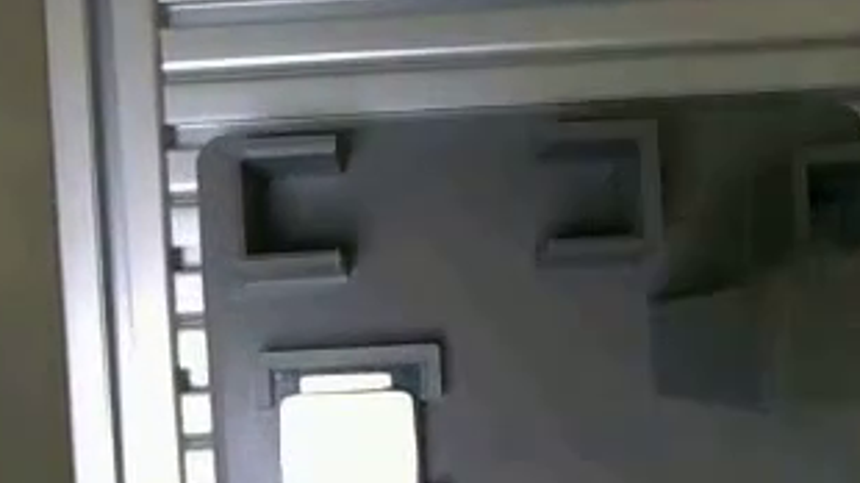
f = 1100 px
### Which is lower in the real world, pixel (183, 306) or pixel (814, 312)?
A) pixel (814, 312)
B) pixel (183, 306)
B

